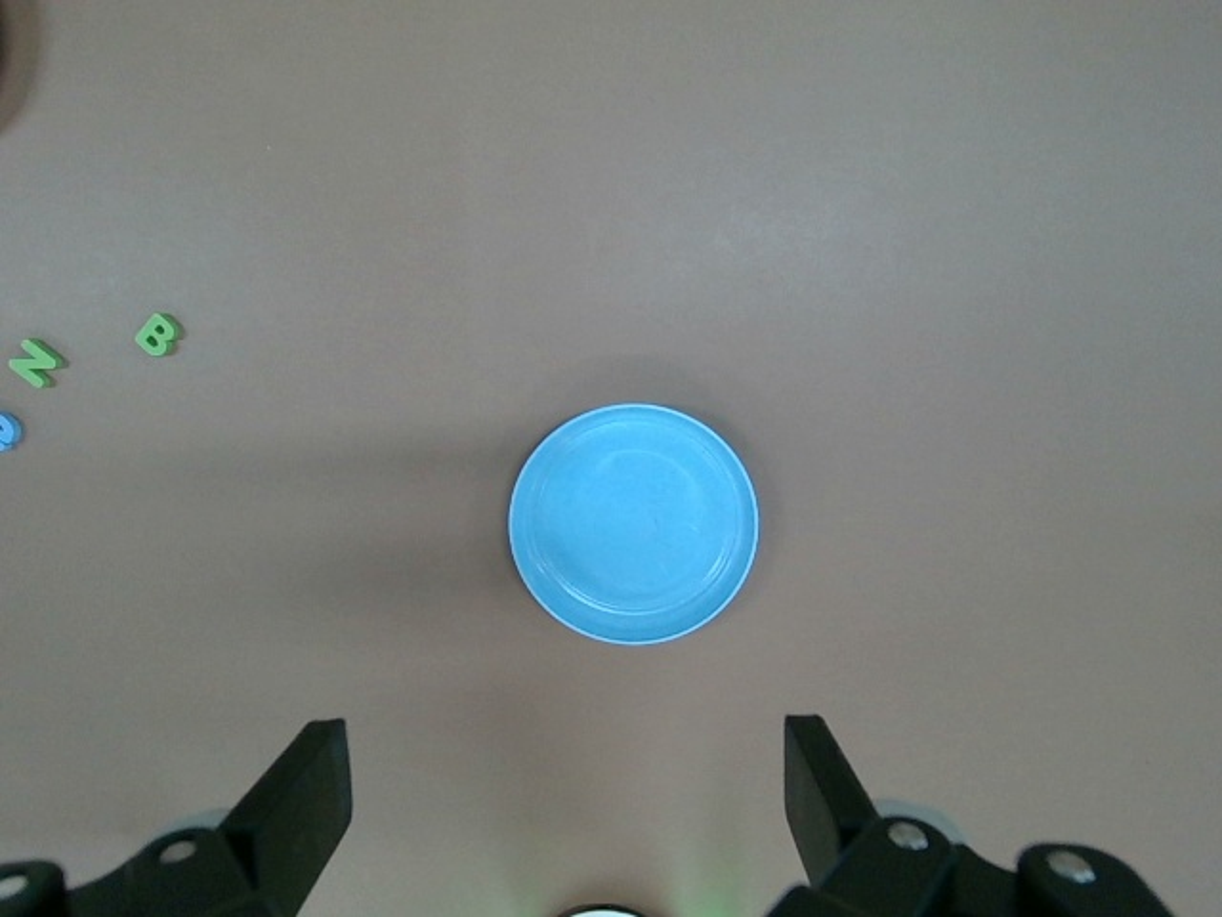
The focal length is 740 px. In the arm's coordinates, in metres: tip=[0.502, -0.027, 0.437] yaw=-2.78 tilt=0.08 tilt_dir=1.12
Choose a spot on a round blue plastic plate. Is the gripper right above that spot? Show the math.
Round blue plastic plate: at (634, 514)
Where the gripper would land: (626, 444)
Gap right in the picture ≈ 0.006 m
Gap up in the picture ≈ -0.058 m
Picture right, in the arm's axes = (cos(yaw), sin(yaw)) = (cos(-2.78), sin(-2.78)) = (-0.935, -0.354)
Picture up, in the arm's axes = (-sin(yaw), cos(yaw)) = (0.354, -0.935)
Move = gap right × picture right + gap up × picture up = 0.006 × (-0.935, -0.354) + (-0.058) × (0.354, -0.935) = (-0.026, 0.052) m
Target = tip + move = (0.502, -0.027) + (-0.026, 0.052) = (0.476, 0.025) m
Distance to move = √((-0.026)² + 0.052²) = 0.058 m
Lined up (within 0.02 m)? 0.058 ≥ 0.02, so no
